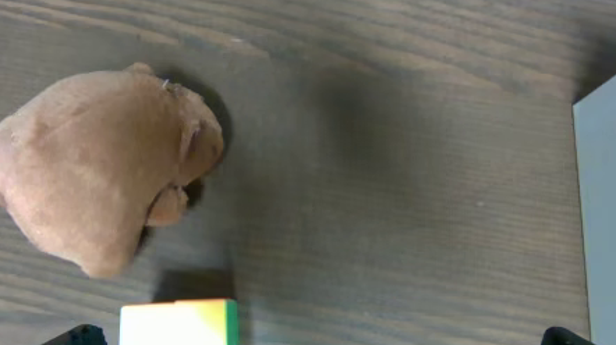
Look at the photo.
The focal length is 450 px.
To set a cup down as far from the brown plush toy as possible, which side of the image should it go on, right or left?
Right.

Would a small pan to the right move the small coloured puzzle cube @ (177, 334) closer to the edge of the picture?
Yes.

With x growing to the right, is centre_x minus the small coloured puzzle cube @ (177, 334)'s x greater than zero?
Yes.

